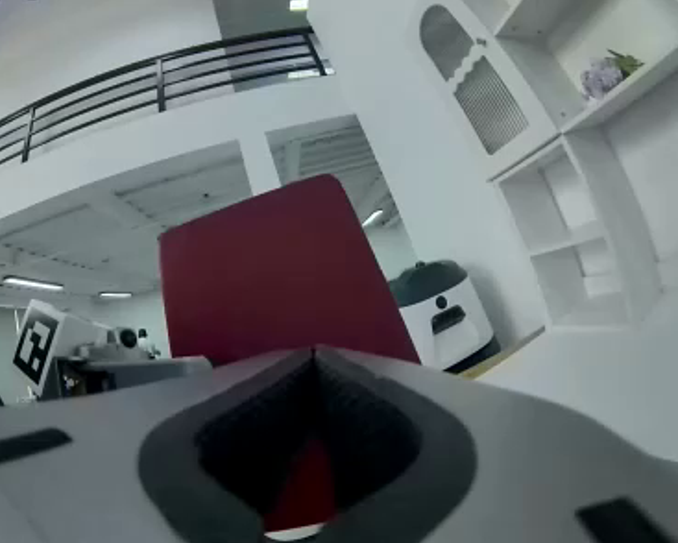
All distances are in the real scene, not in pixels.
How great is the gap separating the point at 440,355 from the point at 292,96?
6.732ft

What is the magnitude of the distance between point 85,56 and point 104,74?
84.9cm

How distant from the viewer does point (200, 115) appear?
1.756 meters

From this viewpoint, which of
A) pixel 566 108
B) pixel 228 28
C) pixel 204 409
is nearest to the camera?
pixel 204 409

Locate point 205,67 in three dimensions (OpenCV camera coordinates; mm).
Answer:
(-1312, -1972, 2092)

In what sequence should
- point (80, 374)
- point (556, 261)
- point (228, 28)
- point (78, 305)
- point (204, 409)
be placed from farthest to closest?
point (78, 305) → point (228, 28) → point (556, 261) → point (80, 374) → point (204, 409)

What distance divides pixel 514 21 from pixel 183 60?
296.2cm

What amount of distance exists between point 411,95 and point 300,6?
307.2 cm

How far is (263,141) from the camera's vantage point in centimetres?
182.3

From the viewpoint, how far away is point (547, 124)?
0.525 m

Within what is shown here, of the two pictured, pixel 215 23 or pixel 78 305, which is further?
pixel 78 305

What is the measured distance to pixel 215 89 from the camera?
6.966ft

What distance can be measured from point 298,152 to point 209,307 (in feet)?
8.534

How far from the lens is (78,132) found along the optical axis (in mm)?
1808

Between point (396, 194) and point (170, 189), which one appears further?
point (170, 189)

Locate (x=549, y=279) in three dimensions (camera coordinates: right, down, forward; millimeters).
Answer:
(646, 49, 769)

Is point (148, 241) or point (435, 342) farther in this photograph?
point (148, 241)

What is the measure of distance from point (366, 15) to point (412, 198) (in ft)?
4.084

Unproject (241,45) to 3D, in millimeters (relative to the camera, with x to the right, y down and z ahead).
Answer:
(-1002, -2307, 2175)

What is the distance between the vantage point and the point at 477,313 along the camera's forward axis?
115.2 cm

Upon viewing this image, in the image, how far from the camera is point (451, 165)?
4.187 feet

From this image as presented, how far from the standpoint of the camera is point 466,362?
1107mm

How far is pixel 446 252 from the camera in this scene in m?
1.602
